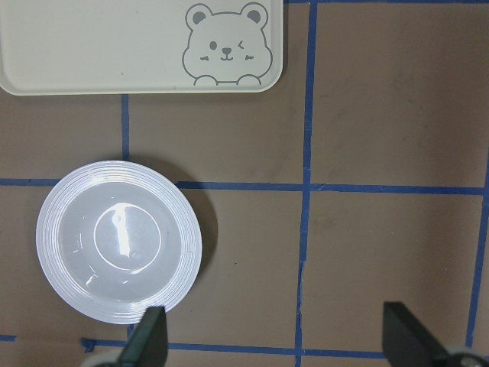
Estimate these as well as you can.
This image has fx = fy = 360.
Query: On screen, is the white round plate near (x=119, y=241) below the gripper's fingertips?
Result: nope
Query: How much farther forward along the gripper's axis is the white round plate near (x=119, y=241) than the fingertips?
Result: 332 mm
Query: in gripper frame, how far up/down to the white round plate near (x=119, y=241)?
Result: down by 60 mm
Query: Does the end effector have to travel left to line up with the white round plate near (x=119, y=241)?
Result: yep
